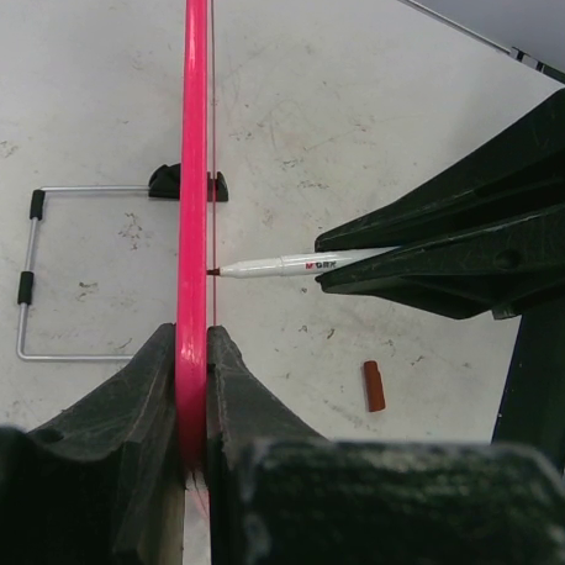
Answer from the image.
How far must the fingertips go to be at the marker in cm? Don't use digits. Ten centimetres
